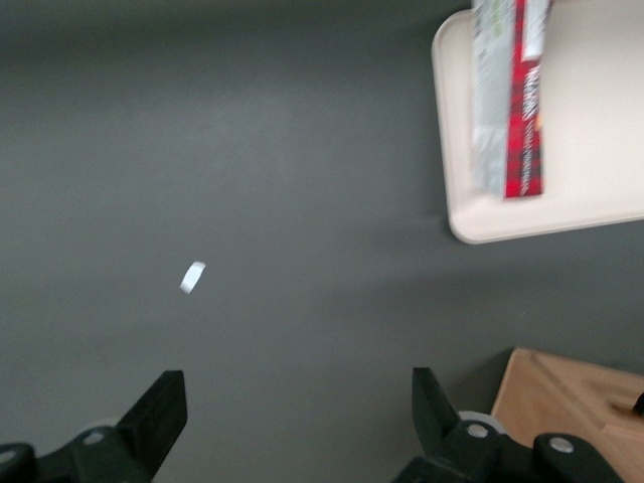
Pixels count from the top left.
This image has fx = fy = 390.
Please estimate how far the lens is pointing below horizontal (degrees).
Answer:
78
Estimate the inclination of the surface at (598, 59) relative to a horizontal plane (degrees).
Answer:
0
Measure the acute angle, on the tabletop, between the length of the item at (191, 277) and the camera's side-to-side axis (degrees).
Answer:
61
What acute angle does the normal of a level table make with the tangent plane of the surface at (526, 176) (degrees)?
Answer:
76
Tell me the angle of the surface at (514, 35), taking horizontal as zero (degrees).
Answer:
87
